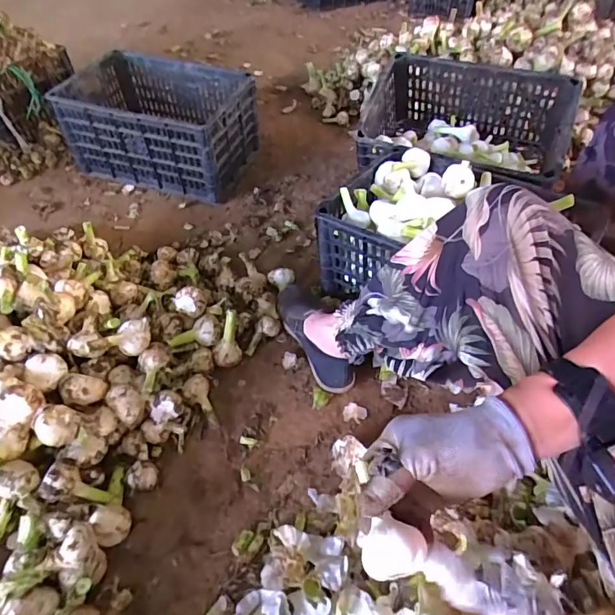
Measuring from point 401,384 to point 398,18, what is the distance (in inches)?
55.30

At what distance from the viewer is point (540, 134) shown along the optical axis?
1.03m

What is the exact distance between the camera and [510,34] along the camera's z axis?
108.7cm

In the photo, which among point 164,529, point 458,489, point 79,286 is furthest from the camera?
point 79,286

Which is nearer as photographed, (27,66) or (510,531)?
(510,531)

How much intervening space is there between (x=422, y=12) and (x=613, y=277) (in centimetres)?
153.9

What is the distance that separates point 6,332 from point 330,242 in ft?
1.80

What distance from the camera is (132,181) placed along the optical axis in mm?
1180

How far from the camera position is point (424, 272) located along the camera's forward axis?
1.881 feet

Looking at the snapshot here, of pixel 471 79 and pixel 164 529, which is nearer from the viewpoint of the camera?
pixel 164 529

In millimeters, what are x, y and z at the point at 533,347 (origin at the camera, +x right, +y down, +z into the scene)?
(227, 40, 443)

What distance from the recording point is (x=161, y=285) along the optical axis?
91.3cm

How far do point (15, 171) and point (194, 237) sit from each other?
51.8 centimetres

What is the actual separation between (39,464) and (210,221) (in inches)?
25.46

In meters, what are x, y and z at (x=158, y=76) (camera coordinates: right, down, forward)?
(-0.391, -0.609, 1.159)

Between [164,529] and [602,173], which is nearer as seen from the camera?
[164,529]

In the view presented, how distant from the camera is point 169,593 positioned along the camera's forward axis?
632mm

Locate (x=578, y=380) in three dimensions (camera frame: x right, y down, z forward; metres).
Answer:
(0.214, 0.058, 0.350)

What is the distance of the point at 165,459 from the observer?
74.9 centimetres

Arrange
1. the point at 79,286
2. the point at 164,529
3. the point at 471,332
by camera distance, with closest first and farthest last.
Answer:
the point at 471,332 < the point at 164,529 < the point at 79,286

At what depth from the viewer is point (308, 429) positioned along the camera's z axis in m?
0.78

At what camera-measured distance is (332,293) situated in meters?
0.94

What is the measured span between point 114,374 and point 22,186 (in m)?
0.72
